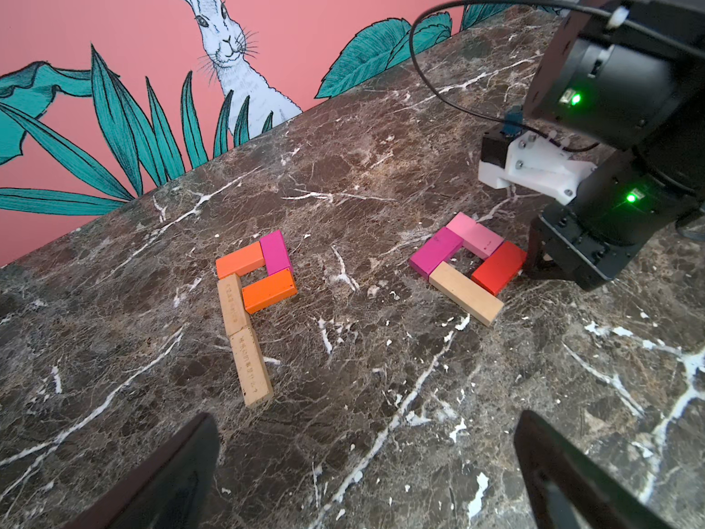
the spot at pixel (439, 285) depth from viewpoint = 32.8 cm.
the desk seen at (406, 414) distance from viewpoint = 28.2 cm.
the spot at pixel (343, 490) vs the spot at pixel (108, 168) farther = The spot at pixel (108, 168).
